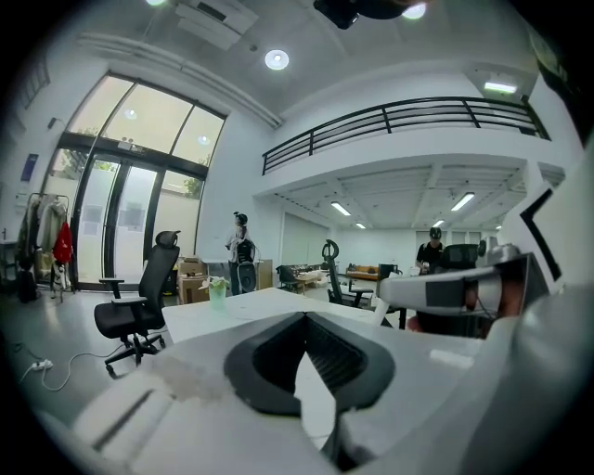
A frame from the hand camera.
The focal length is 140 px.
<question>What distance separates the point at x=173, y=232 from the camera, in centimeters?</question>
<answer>About 96.8 cm.</answer>
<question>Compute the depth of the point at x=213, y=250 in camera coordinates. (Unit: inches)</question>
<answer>About 105.4 in.</answer>
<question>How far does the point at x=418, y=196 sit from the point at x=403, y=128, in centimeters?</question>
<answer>About 177.2 cm.</answer>
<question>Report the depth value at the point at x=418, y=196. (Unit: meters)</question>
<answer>About 2.704 m.</answer>
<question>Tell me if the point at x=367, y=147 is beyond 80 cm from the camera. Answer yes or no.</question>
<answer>Yes.</answer>
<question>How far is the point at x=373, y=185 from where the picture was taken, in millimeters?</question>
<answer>About 2709 mm.</answer>
